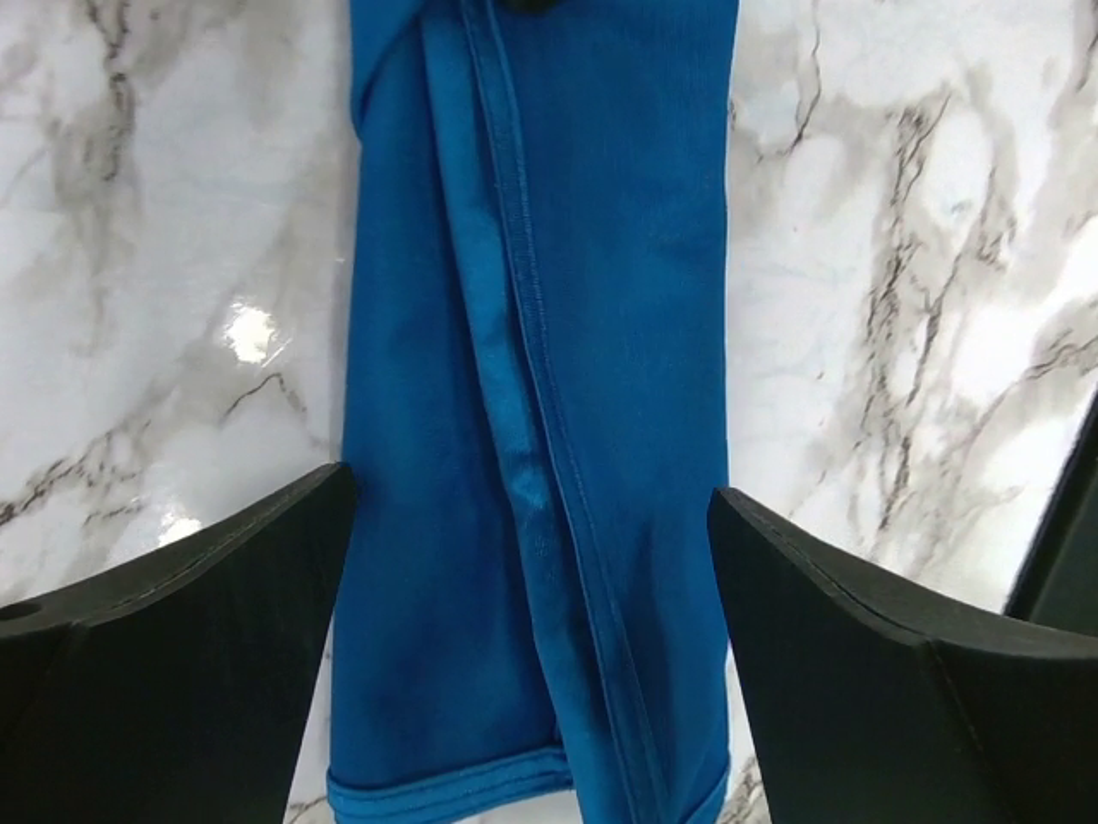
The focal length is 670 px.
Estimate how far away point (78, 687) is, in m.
0.068
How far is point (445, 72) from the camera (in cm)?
14.2
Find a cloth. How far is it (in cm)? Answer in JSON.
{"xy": [532, 639], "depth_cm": 17.2}
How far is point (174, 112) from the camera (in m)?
0.138
